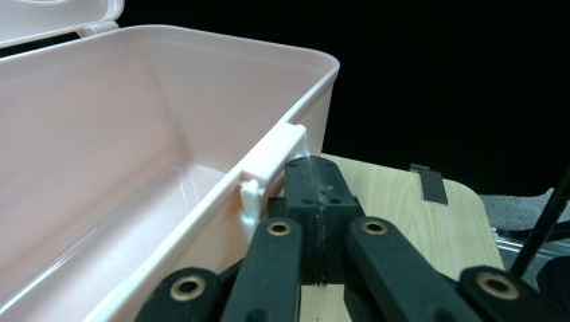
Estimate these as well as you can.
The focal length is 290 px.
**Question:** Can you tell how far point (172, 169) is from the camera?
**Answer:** roughly 285 mm

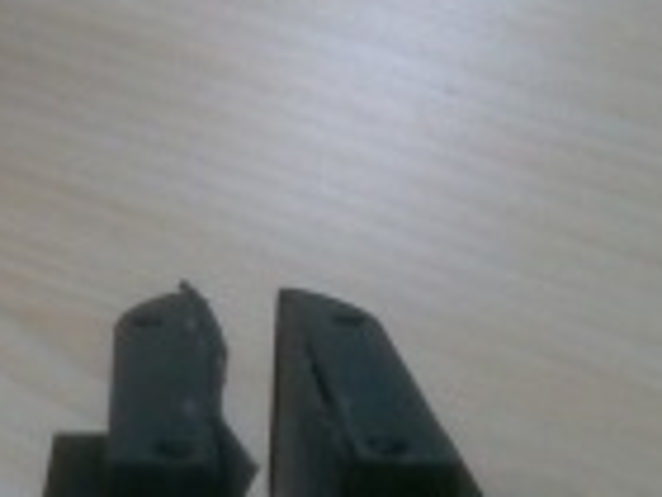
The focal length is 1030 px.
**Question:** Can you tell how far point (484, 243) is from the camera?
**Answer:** roughly 243 mm

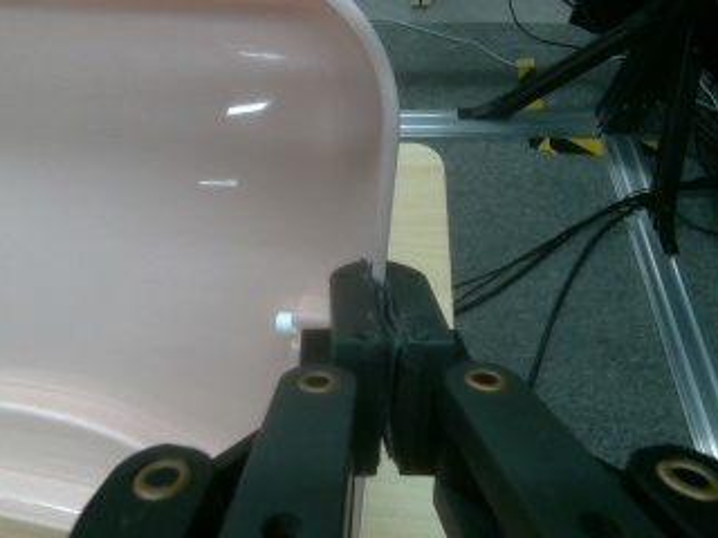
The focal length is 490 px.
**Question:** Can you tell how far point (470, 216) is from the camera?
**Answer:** roughly 1067 mm

